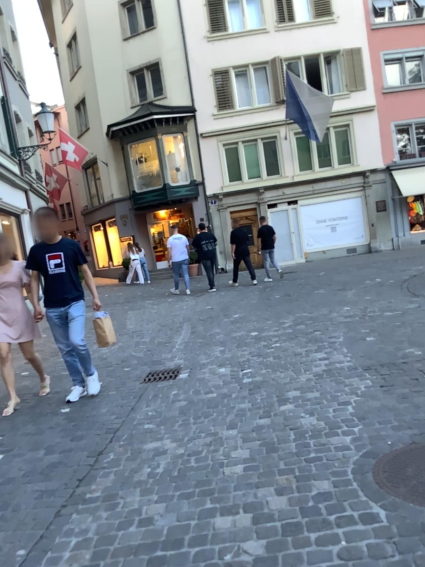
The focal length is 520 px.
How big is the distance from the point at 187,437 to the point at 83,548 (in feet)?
4.01

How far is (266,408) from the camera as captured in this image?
12.4ft

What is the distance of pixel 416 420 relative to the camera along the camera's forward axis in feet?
10.2

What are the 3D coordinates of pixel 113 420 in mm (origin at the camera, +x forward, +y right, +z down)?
(4069, -770, 1064)

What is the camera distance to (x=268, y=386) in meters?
4.31

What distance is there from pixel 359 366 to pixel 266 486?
203 centimetres

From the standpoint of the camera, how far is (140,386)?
4.99 metres

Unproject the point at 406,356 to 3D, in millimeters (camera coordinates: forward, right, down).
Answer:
(4404, 1642, 618)

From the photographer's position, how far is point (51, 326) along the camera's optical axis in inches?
190

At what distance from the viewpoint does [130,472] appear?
3068 millimetres

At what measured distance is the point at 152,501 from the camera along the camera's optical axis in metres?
2.66

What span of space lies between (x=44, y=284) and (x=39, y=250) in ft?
1.02

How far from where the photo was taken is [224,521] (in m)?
2.35

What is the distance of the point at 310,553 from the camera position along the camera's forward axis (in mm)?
2000

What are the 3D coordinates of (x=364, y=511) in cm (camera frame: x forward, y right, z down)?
(221, 65, 97)

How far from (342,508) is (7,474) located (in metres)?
2.12

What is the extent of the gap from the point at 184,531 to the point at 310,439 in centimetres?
102
